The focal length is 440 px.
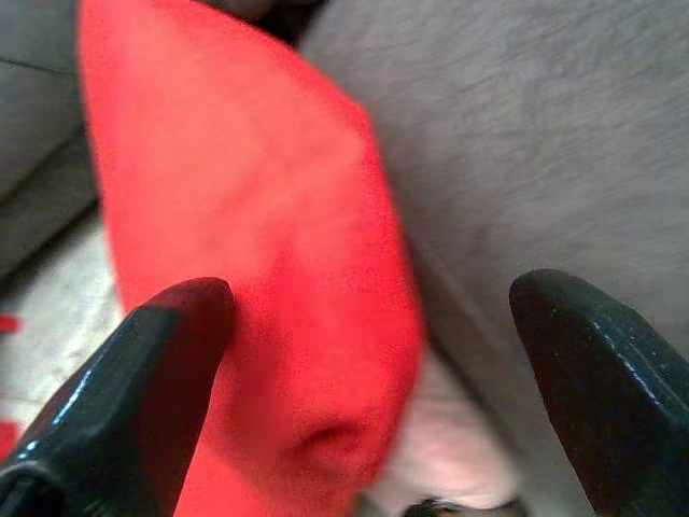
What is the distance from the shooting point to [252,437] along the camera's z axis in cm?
9.3

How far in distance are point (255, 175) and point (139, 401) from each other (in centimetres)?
7.1

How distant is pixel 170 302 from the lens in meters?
0.079

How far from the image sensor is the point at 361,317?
89mm

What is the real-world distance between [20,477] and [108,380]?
14 mm

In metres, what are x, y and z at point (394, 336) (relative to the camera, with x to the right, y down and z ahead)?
(0.010, 0.017, 0.089)

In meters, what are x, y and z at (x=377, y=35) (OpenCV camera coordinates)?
(0.014, -0.090, 0.181)

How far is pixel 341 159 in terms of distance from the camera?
11.1 centimetres

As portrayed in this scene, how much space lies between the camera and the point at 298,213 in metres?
0.105

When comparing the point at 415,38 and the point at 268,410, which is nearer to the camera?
the point at 268,410

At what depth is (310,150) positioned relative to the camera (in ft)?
0.375

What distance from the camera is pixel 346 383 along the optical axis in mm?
85

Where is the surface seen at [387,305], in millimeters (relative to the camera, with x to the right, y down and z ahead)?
(9, 11, 92)

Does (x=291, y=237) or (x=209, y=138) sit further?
(x=209, y=138)

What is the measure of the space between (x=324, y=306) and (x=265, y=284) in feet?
0.059

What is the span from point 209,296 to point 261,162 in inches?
1.79

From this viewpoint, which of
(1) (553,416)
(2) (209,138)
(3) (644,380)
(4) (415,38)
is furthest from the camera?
(4) (415,38)

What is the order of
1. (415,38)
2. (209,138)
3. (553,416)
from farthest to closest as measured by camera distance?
(415,38) > (209,138) > (553,416)

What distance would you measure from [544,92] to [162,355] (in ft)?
0.451

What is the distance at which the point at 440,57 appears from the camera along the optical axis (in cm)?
15.4

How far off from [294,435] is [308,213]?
0.049 m

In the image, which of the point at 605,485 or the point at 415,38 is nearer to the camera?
the point at 605,485

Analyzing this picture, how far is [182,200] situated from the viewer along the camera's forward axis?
0.432 feet
